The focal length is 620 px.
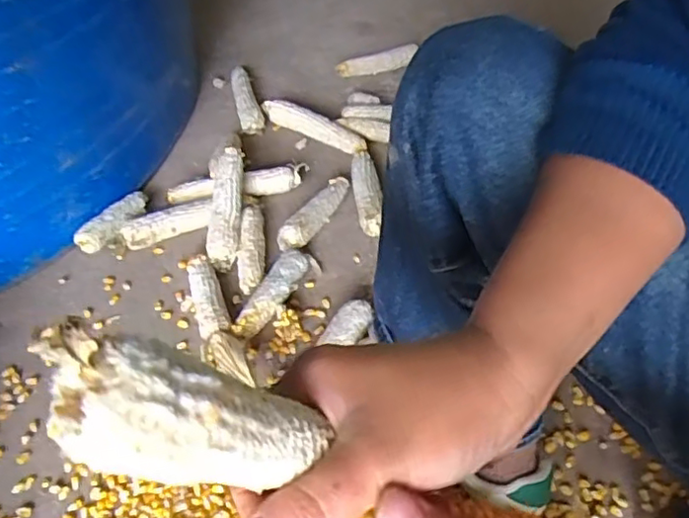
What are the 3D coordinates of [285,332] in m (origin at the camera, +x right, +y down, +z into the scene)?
(-0.070, 0.088, 0.744)

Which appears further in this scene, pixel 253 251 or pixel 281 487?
pixel 253 251

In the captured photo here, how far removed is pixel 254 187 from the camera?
88.6cm

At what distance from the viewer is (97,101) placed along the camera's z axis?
775mm

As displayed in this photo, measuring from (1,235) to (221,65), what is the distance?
1.798 feet

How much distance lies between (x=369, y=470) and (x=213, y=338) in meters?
0.537

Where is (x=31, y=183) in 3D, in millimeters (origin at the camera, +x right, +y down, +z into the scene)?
(-365, -88, 723)

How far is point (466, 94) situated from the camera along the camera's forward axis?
34.7cm

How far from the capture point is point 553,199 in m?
0.278

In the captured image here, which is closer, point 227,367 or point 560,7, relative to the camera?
point 227,367

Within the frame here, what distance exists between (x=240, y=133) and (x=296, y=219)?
0.244 meters

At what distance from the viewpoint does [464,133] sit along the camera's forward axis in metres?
0.350

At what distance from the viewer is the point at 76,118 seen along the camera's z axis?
74.1 cm

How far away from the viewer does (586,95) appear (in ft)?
0.991

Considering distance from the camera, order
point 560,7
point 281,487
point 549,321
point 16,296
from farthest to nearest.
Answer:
point 560,7
point 16,296
point 549,321
point 281,487

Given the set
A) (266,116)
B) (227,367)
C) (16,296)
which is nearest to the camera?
(227,367)

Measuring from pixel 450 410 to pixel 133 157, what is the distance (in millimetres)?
772

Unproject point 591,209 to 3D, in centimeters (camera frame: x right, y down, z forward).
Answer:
(10.8, -2.2, 27.0)

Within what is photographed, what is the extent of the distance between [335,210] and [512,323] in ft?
2.138

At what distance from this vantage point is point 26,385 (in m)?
0.692

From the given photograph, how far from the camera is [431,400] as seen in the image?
0.211 m

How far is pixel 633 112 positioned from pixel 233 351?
0.512m

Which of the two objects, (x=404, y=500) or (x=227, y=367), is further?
(x=227, y=367)
